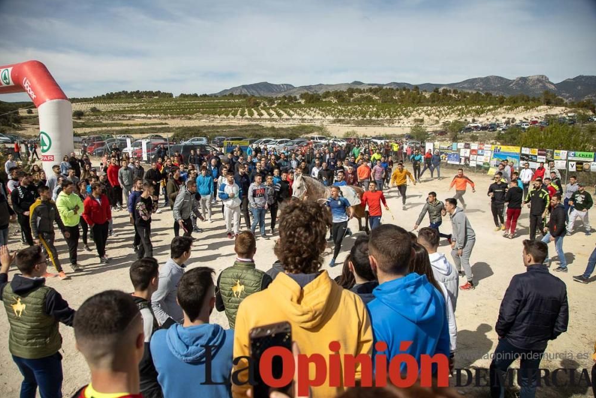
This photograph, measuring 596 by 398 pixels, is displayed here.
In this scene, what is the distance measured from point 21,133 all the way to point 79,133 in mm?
5775

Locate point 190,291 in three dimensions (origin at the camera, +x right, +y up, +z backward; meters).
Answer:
(-0.73, -0.63, -2.46)

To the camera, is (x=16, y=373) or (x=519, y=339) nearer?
(x=519, y=339)

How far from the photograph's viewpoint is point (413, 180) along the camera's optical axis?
14.0 m

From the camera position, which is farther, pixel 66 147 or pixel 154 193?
pixel 66 147

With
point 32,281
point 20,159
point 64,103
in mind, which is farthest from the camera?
point 20,159

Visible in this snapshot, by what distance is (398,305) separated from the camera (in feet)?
6.63

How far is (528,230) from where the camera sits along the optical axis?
10.2 m

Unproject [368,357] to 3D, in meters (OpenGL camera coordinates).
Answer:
(0.35, -0.79, -1.79)

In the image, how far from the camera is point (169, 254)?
27.5 feet

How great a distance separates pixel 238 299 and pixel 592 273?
25.0 ft

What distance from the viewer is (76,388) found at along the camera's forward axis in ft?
13.5

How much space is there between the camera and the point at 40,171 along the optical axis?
982 centimetres

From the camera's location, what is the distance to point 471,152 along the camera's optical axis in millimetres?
21522

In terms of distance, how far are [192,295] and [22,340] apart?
191 centimetres

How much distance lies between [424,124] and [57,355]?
187 ft

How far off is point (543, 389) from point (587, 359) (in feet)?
3.72

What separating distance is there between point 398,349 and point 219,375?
107 centimetres

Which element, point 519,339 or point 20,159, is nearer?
point 519,339

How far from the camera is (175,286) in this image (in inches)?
153

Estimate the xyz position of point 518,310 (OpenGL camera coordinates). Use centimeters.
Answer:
(207, -104, -339)

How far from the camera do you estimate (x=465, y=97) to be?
247 ft

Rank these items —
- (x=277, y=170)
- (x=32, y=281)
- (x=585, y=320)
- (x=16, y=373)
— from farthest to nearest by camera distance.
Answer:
(x=277, y=170) → (x=585, y=320) → (x=16, y=373) → (x=32, y=281)
